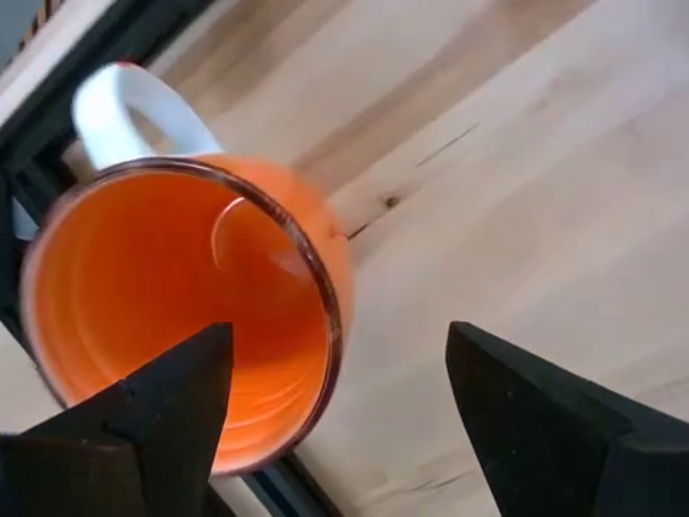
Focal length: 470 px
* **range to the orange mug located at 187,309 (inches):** 7.4
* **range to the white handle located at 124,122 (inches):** 4.7
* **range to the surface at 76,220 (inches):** 4.5
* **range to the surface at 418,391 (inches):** 8.8
